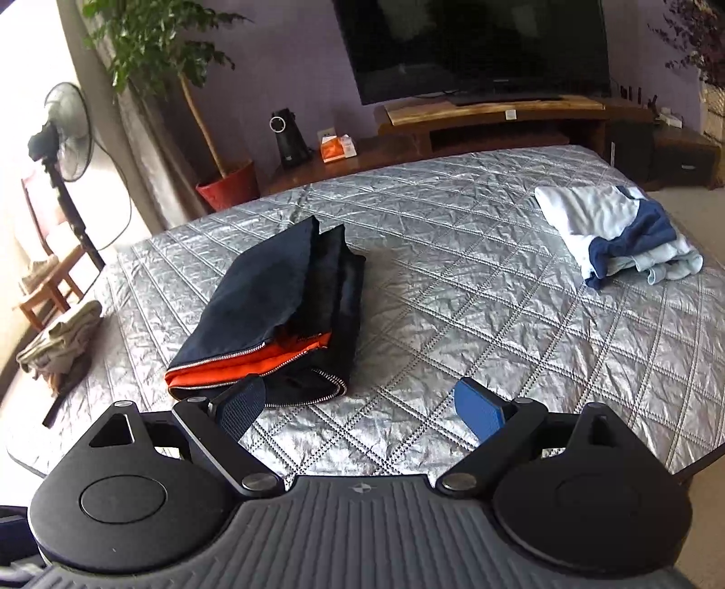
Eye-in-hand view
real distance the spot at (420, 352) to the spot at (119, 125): 54.7 inches
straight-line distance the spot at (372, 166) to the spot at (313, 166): 10.4 inches
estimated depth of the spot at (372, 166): 39.7 inches
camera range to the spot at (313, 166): 45.3 inches
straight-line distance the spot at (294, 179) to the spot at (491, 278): 37.2 inches
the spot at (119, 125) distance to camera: 36.0 inches
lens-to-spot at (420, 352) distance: 11.5 inches
